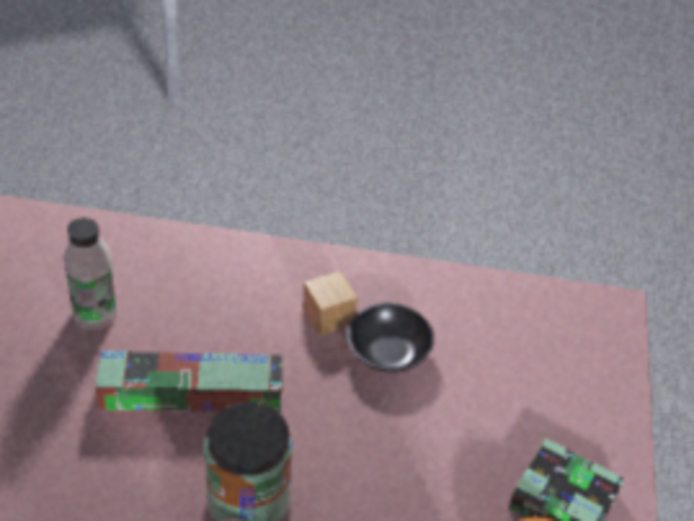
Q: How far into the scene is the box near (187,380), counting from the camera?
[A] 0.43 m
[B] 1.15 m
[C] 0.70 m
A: [B] 1.15 m
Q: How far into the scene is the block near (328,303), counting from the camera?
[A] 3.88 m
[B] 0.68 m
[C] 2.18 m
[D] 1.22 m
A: [D] 1.22 m
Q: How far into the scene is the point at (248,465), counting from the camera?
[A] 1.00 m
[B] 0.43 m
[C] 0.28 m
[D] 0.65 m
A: [A] 1.00 m
